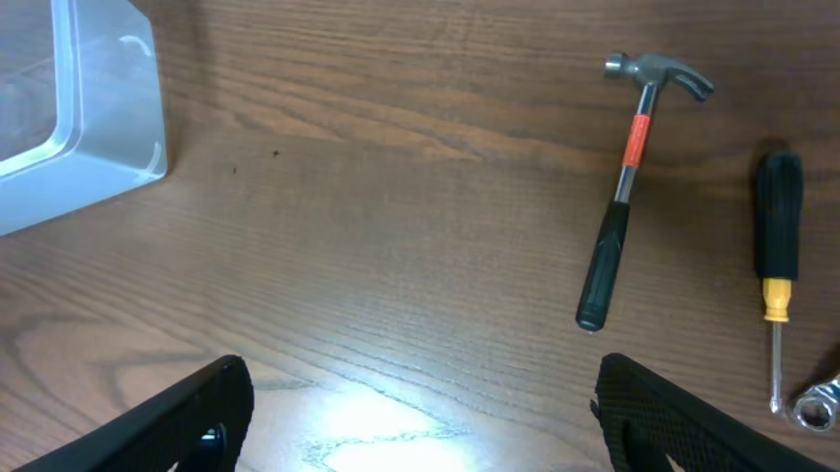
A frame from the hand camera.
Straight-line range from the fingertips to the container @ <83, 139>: 0.298 m.
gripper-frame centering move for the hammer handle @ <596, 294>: Right 0.109 m, then down 0.070 m.
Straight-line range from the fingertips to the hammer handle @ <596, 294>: 0.198 m.
